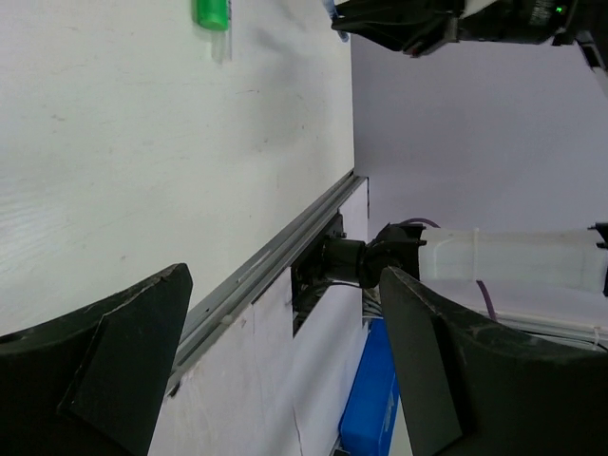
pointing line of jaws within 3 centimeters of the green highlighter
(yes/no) no
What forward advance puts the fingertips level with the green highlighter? 20.7 centimeters
